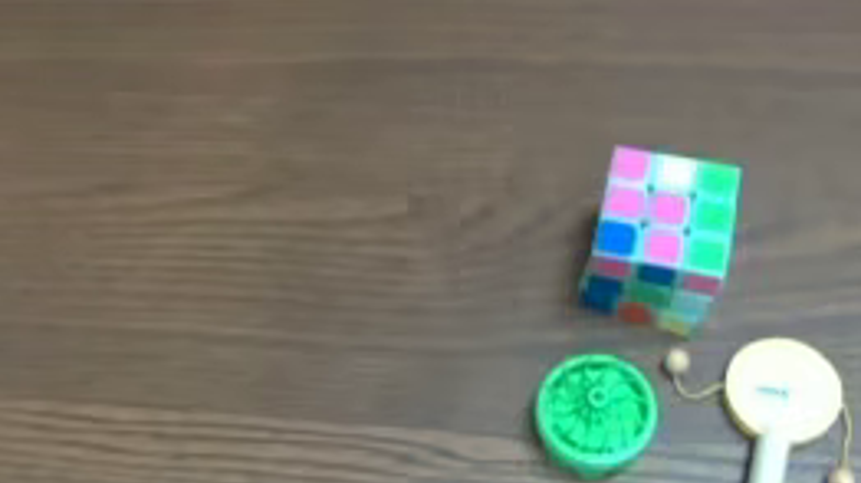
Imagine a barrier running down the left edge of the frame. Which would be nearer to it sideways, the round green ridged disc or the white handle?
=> the round green ridged disc
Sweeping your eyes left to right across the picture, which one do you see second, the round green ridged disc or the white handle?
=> the white handle
